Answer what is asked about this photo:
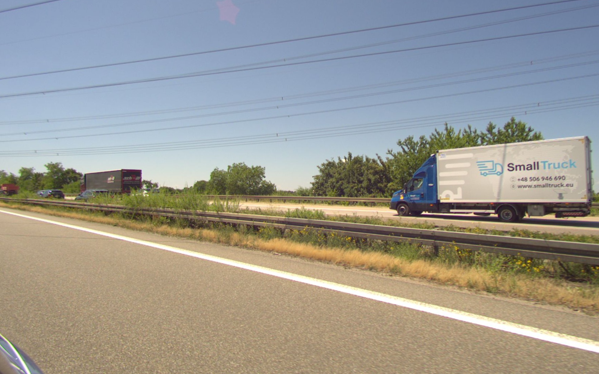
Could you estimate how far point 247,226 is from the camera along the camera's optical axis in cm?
1087

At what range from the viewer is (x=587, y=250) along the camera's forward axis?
17.1 ft

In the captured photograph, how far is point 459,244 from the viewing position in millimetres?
6367

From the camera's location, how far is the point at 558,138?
47.2ft

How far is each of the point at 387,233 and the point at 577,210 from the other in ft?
39.7

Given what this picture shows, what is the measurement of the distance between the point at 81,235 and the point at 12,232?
3.14m

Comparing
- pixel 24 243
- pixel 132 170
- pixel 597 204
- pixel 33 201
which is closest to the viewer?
pixel 24 243

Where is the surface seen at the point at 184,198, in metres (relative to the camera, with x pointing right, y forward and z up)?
(-4.17, 13.06, -0.40)

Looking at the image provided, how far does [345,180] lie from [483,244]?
94.1ft

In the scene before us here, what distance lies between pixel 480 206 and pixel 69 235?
54.0ft

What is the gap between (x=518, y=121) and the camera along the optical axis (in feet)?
95.1

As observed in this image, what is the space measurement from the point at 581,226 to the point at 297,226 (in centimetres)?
1226

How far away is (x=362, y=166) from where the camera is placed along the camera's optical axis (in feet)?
112

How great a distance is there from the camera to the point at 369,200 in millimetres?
28769

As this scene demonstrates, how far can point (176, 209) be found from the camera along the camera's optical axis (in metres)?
13.0

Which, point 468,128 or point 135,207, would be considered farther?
point 468,128

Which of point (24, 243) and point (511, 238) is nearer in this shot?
point (511, 238)

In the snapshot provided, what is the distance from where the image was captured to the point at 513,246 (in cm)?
587

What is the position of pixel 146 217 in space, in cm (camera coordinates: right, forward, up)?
(-675, 1593, -129)

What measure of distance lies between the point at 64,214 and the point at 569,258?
24448 millimetres

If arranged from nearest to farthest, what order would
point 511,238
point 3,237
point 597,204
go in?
point 511,238 < point 3,237 < point 597,204

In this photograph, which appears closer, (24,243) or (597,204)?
(24,243)

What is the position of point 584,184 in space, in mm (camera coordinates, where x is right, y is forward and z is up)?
(11165, 13913, 90)
